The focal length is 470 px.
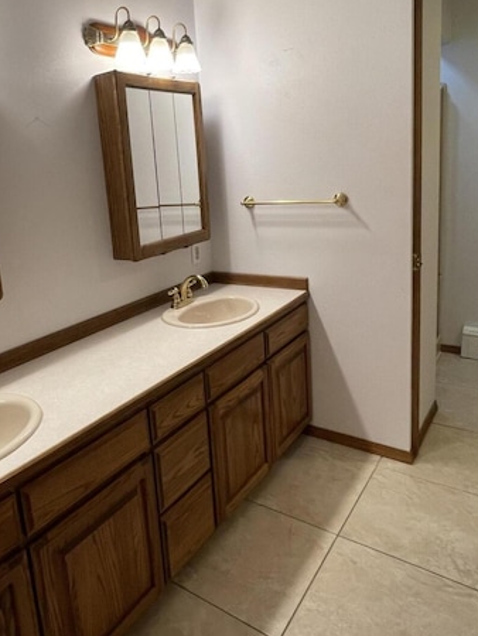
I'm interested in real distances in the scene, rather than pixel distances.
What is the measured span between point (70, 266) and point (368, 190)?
1.30m

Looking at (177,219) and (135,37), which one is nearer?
(135,37)

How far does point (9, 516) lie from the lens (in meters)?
1.00

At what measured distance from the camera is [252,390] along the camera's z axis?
1.92m

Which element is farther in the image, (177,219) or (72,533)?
(177,219)

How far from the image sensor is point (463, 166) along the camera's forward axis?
319cm

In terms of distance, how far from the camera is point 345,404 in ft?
8.06

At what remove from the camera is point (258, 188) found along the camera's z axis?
229 cm

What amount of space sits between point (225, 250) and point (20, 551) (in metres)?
1.74

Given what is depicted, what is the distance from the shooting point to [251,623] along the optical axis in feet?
5.28

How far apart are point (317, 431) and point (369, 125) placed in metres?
1.51

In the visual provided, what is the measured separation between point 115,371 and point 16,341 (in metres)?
0.38

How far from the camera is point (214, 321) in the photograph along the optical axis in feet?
7.21

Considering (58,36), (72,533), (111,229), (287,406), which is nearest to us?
(72,533)

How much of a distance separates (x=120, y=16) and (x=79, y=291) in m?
1.16

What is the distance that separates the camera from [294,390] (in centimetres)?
232

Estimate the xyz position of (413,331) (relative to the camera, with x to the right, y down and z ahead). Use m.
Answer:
(0.73, 0.04, 2.22)

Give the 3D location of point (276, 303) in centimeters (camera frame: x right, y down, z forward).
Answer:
(15, -8, 215)

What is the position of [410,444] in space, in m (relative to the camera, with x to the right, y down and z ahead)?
(0.74, 0.55, 2.37)

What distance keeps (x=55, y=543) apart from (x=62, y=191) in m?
1.14

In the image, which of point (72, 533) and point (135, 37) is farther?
point (135, 37)

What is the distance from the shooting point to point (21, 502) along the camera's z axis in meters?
1.03

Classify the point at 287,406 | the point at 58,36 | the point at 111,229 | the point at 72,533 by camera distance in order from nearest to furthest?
the point at 72,533
the point at 58,36
the point at 111,229
the point at 287,406
